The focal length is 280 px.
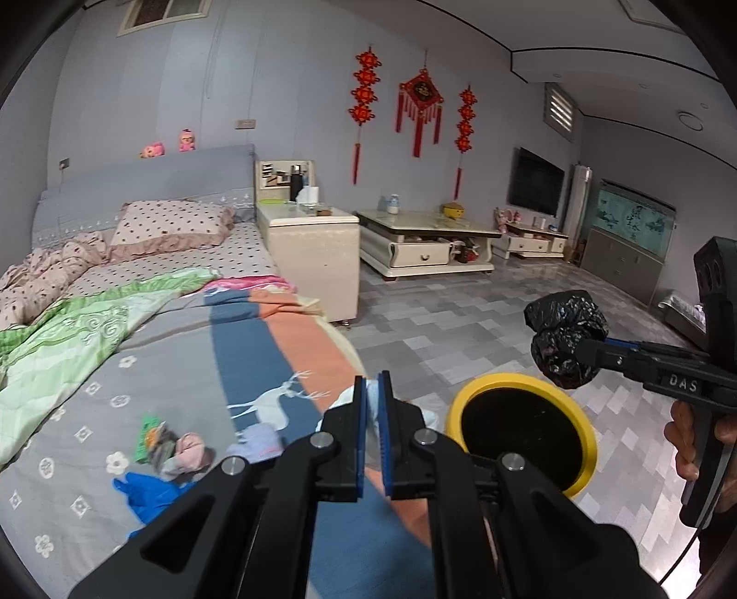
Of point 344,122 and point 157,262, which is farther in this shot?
point 344,122

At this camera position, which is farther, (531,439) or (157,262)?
(157,262)

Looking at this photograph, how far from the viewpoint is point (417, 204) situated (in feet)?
9.061

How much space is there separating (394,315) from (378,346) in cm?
36.5

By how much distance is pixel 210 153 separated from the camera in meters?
1.578

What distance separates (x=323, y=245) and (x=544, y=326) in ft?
4.032

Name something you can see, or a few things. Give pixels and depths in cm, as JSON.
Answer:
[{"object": "bed", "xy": [184, 368], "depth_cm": 46.4}]

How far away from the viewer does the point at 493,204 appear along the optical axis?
321.4cm

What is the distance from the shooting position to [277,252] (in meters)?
1.229

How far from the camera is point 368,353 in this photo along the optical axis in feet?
4.606

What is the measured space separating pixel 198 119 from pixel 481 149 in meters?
2.948

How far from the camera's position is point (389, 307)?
1.855 m

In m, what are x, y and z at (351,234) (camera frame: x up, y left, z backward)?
(0.394, 0.083, -1.368)

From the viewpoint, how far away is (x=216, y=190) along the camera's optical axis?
1.591m

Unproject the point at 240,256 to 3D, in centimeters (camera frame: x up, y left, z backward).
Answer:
(25.6, 57.0, -115.4)

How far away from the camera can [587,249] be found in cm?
364.4

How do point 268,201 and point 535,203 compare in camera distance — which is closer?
point 268,201

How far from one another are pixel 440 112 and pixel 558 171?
260.8cm
